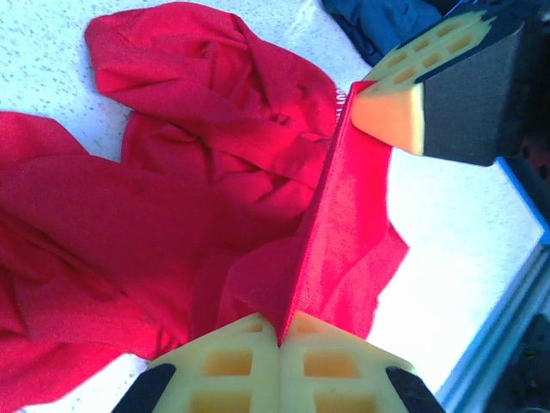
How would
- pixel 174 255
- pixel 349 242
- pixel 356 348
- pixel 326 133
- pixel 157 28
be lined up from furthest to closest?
1. pixel 326 133
2. pixel 157 28
3. pixel 174 255
4. pixel 349 242
5. pixel 356 348

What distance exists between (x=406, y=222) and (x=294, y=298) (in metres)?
0.38

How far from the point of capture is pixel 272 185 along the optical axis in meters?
0.32

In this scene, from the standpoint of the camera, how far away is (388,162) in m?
0.19

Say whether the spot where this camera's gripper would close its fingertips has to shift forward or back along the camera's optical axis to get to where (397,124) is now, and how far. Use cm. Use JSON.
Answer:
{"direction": "forward", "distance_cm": 5.7}

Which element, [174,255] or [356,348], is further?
[174,255]

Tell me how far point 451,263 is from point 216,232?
1.087 ft

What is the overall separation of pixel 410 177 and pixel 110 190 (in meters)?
0.38

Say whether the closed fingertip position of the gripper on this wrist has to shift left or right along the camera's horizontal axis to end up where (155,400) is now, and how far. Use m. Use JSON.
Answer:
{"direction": "left", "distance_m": 0.021}

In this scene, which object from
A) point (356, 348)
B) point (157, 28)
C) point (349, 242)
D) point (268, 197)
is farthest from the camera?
point (157, 28)

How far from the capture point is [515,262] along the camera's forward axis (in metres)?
0.50

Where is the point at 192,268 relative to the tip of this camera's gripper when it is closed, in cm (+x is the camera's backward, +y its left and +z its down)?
(-14.5, 6.0, 1.0)

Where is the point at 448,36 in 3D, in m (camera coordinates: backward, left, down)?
(-0.145, -0.076, -0.074)

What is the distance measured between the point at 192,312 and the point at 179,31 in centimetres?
28.8

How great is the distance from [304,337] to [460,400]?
0.39m

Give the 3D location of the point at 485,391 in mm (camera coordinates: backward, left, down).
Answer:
(-378, -241, 211)

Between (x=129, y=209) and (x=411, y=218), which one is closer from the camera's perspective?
(x=129, y=209)

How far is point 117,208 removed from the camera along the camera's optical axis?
22.0 cm

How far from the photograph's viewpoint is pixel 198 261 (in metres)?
0.24

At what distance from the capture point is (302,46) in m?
0.46

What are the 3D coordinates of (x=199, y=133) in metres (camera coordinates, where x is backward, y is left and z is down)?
(-0.283, 0.064, -0.061)

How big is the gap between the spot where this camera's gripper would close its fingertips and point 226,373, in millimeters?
25

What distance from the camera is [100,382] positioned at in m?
0.22

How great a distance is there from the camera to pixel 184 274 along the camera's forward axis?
0.23 m

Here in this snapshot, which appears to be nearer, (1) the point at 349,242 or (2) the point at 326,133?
(1) the point at 349,242

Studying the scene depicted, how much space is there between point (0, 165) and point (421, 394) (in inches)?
10.06

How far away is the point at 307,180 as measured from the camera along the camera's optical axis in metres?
0.32
